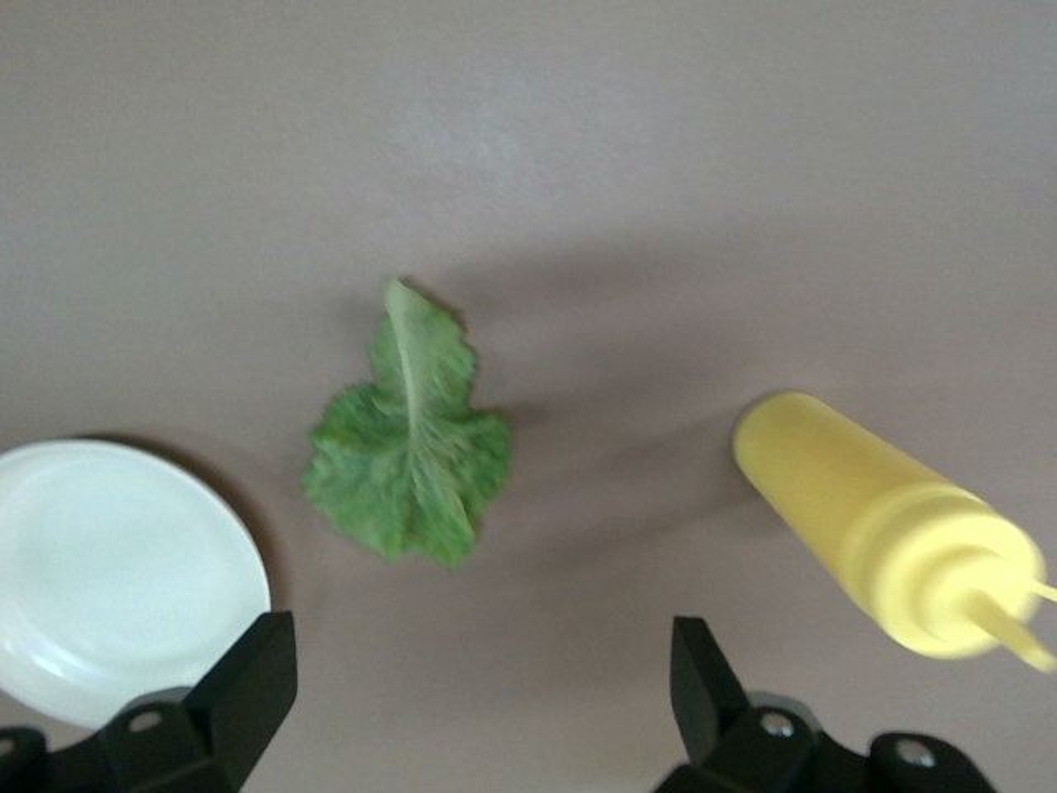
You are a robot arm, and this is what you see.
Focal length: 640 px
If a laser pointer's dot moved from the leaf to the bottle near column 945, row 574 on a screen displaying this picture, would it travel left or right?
right
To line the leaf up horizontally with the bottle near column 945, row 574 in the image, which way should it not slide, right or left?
left
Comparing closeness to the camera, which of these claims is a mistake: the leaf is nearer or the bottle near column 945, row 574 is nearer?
the leaf is nearer
